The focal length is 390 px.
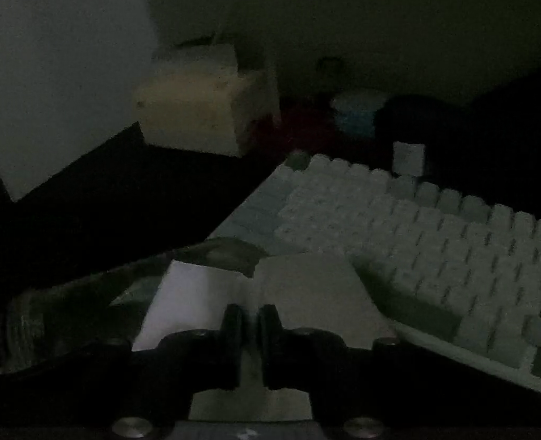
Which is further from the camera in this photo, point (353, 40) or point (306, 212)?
point (353, 40)

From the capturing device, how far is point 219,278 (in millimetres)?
154

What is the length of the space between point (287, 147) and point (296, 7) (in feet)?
0.68

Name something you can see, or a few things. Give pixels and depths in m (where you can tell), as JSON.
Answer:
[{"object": "pale keyboard", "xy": [435, 246], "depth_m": 0.252}, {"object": "small blue-and-white tub", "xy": [356, 109], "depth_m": 0.372}, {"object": "white wipe", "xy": [187, 304]}, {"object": "cream box", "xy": [209, 104], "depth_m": 0.406}]

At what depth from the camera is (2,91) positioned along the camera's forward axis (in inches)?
34.60

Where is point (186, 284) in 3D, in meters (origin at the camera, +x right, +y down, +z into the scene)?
(-0.032, 0.024, 0.149)

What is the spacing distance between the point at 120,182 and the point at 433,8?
1.313 feet

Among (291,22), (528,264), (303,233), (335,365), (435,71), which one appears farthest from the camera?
(291,22)

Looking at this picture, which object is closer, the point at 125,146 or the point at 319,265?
the point at 319,265

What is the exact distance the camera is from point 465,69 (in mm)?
381

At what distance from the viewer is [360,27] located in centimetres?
42.7

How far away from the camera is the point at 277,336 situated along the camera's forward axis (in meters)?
0.10

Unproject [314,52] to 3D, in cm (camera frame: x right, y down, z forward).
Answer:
(5.9, -21.6, 48.5)

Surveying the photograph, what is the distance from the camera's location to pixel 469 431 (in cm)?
5.2

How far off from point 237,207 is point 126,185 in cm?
16.7

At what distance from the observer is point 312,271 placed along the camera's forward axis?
16.3cm

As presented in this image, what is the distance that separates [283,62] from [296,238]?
1.074 feet

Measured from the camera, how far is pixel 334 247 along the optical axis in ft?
0.89
